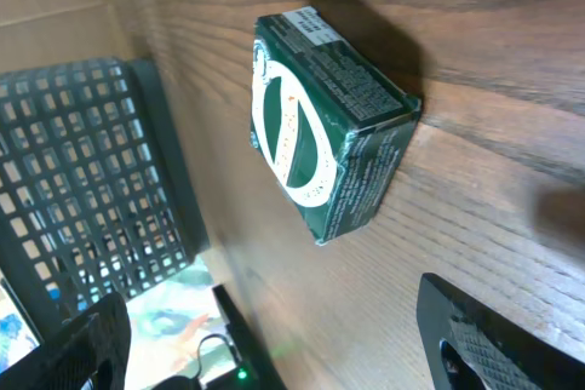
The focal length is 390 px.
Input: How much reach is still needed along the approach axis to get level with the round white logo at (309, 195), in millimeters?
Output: About 55 millimeters
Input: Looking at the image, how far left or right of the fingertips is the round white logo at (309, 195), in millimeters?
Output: Right: 18 millimeters
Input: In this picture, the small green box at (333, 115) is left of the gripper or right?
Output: Right
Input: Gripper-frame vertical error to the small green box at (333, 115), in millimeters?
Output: Up: 39 millimeters
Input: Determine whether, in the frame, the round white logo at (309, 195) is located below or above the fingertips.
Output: Above
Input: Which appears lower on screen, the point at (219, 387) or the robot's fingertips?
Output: The point at (219, 387)
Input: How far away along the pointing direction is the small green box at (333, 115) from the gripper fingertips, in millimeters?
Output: About 36 millimeters
